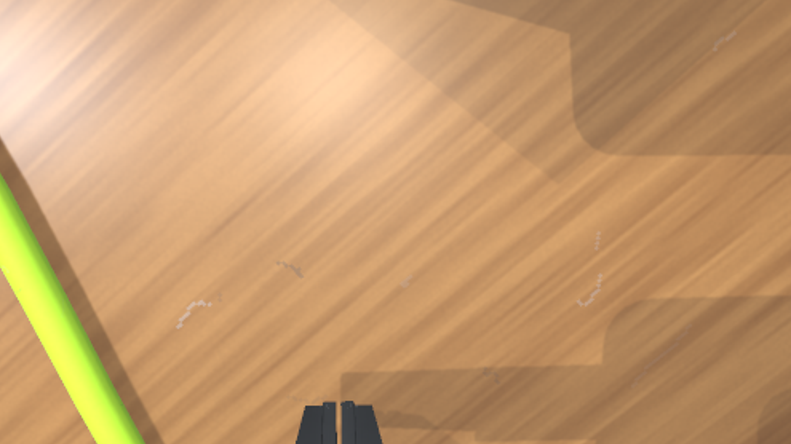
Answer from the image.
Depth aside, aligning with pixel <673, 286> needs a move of 5.3 cm right and 1.9 cm up.
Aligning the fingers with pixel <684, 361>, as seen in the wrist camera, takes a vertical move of 0.6 cm up.
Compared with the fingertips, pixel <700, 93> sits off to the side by 5.4 cm right.
